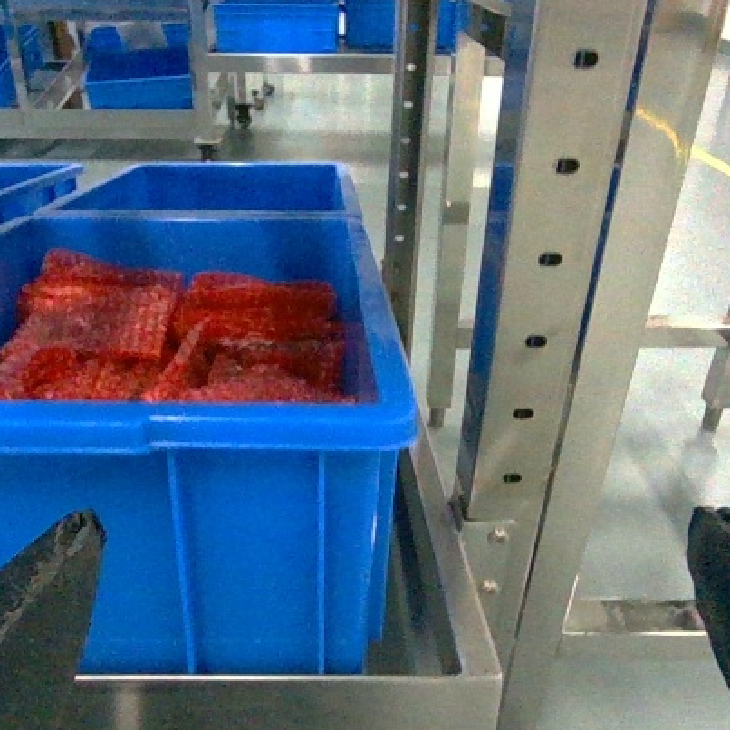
Sideways move to line up with the perforated upright post located at 585,200, please. Round it.

0.12 meters right

remaining gripper advance to the perforated upright post located at 585,200? Round it.

0.29 meters

